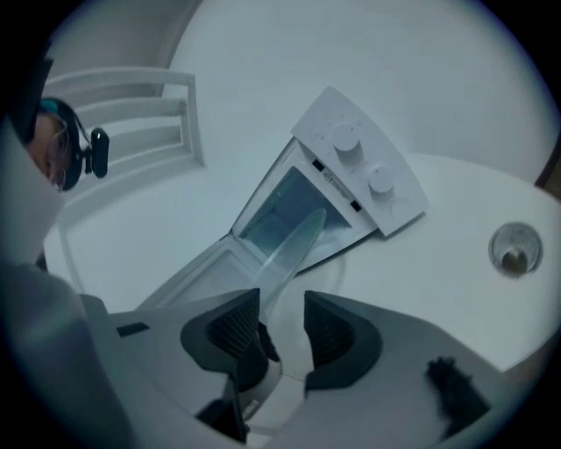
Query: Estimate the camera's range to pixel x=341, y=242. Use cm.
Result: The depth is 27.7 cm.
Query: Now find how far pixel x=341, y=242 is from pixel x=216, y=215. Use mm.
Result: About 658 mm, straight-line.
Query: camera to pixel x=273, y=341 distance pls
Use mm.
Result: Roughly 231 mm.
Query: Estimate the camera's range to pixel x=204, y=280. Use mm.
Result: Approximately 286 mm.
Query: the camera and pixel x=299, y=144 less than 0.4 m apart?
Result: yes
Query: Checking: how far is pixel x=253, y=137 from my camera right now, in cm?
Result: It's roughly 56.7 cm from the lens.
